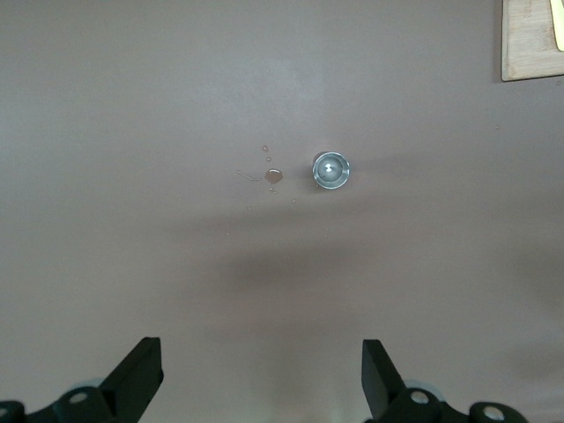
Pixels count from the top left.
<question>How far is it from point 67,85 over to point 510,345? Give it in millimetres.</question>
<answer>894</answer>
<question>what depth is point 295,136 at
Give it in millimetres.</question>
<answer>546</answer>
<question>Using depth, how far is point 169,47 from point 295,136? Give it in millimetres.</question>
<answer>233</answer>
